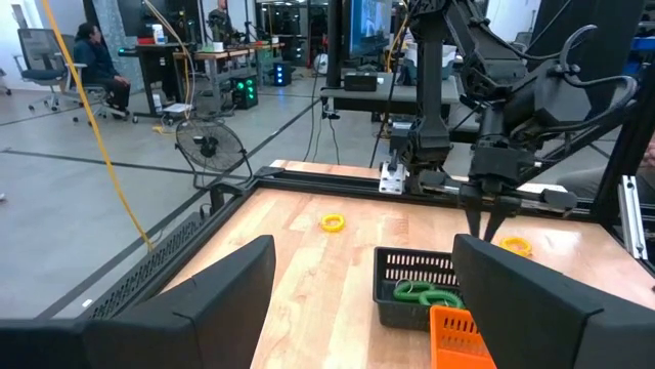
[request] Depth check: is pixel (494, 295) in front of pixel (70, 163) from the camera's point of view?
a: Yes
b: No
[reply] a: Yes
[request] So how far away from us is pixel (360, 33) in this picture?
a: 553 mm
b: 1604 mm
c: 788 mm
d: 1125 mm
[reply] d: 1125 mm
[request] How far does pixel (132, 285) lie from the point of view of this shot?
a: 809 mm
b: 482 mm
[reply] b: 482 mm
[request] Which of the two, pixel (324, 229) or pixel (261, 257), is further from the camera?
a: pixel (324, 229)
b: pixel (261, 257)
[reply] a: pixel (324, 229)
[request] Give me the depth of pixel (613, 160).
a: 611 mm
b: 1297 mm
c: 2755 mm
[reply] a: 611 mm
